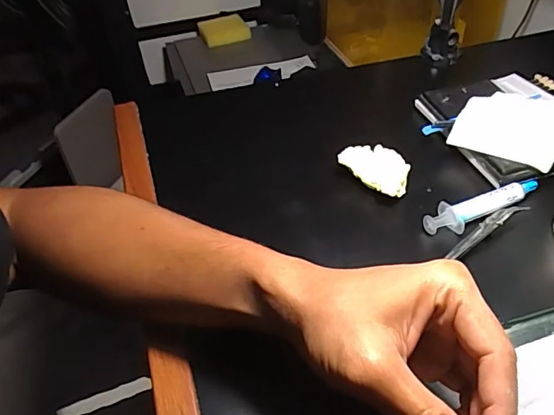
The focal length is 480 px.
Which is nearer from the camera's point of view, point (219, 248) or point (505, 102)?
point (219, 248)

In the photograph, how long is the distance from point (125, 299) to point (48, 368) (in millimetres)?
1044

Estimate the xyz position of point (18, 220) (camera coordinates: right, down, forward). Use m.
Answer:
(-0.174, 0.009, 0.349)

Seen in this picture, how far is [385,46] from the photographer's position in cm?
85.4

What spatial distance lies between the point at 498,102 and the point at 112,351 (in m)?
1.058

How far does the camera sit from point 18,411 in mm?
1186

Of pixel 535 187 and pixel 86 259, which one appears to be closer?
pixel 86 259

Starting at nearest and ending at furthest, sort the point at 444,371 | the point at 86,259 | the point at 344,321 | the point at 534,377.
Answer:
the point at 344,321 < the point at 444,371 < the point at 534,377 < the point at 86,259

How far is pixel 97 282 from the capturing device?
1.049 feet

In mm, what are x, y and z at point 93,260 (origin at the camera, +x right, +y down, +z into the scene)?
(-115, 34, 320)

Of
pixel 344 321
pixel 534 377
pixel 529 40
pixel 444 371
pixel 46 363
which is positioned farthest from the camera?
pixel 46 363

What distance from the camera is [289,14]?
1102 millimetres

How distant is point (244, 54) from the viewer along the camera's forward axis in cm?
106.4

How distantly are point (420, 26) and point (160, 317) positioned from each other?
66.9cm

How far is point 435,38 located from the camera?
58.8 cm

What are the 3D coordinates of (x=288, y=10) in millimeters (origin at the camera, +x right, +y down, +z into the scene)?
(30, -444, 1096)

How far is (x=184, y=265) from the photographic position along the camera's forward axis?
11.64 inches

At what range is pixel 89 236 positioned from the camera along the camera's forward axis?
324mm

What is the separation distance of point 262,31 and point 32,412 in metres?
1.045

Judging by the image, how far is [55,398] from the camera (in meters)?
1.201

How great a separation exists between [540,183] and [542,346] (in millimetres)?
176

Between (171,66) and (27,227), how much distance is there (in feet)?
2.797

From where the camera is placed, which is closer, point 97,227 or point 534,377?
point 534,377
